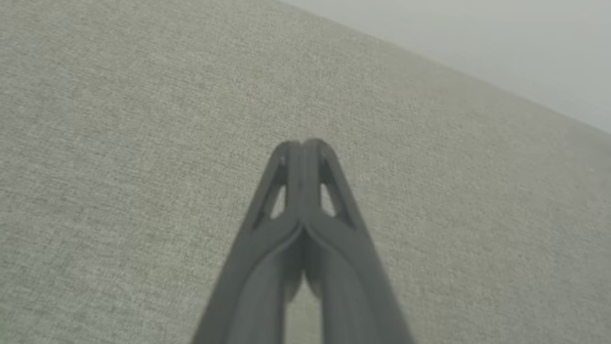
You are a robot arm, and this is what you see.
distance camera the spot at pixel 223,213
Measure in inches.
~9.3 inches
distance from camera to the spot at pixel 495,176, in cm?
~34.1 centimeters
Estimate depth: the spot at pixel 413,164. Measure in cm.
~31.6 centimeters
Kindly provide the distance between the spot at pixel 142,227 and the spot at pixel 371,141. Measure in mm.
~159 millimeters
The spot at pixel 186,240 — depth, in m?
~0.219 meters
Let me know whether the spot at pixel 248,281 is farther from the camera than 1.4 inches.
Yes
